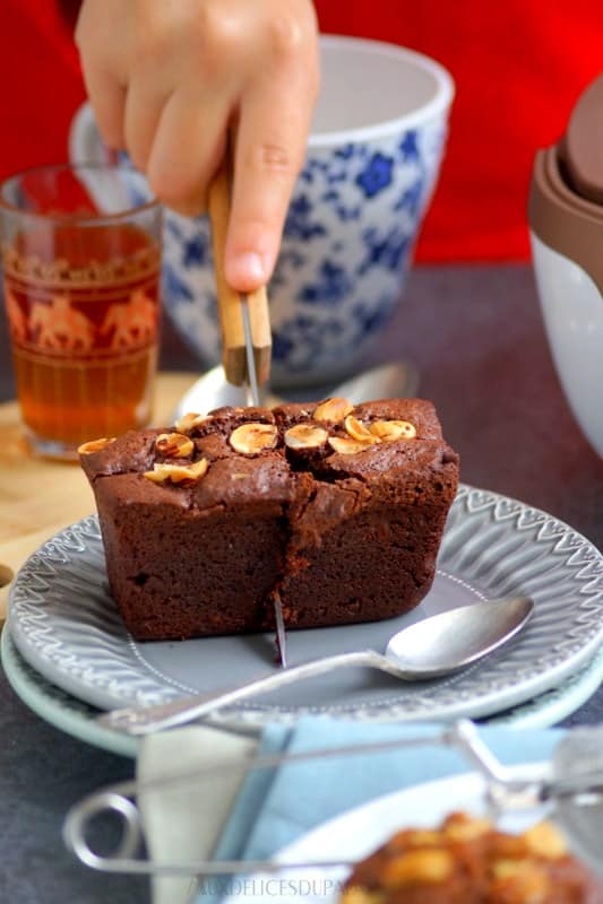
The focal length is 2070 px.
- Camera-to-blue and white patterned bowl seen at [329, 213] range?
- Around 81.7 centimetres.
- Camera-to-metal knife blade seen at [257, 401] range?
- Around 71.1 centimetres.
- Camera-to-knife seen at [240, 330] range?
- Around 72.7 centimetres.
